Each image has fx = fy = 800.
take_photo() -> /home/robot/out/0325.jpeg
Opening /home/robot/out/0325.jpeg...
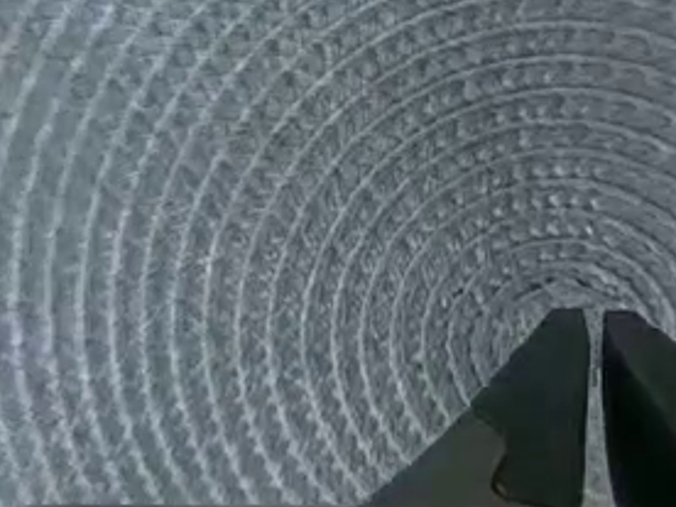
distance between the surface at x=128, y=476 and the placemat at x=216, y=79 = 0.08 meters
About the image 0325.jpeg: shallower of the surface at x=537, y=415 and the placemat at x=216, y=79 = The surface at x=537, y=415
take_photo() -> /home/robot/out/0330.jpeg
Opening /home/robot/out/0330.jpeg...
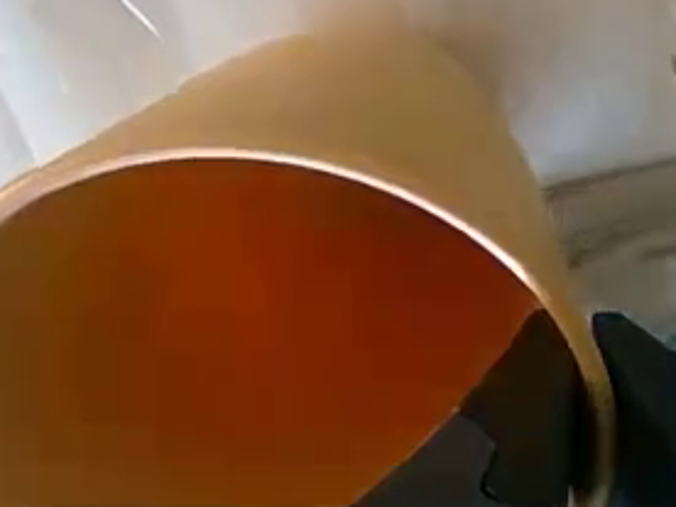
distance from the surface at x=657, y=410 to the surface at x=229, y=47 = 0.13 meters
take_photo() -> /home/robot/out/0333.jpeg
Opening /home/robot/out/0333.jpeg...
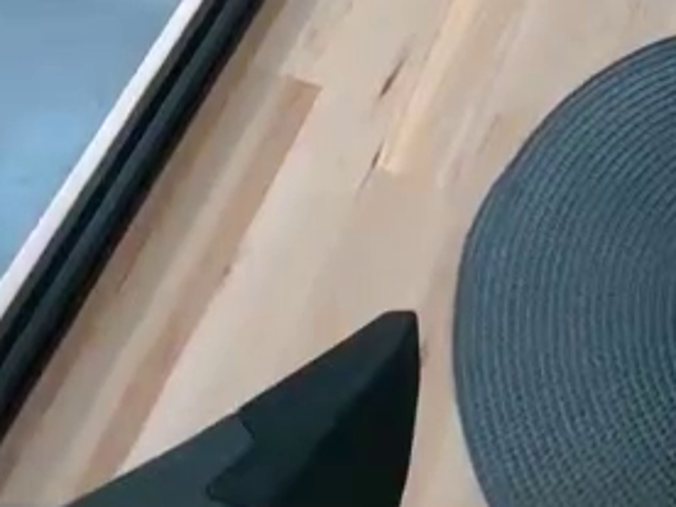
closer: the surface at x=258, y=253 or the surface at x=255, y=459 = The surface at x=255, y=459
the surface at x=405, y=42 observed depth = 0.45 meters
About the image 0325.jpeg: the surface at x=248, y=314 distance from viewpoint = 0.15 meters
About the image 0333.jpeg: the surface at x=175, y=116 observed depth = 0.44 meters
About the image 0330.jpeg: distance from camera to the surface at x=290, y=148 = 0.08 meters
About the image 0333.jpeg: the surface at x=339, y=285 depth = 0.41 meters
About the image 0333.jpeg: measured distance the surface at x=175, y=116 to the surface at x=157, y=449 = 0.17 meters
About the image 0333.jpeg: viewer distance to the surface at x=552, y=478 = 0.36 meters
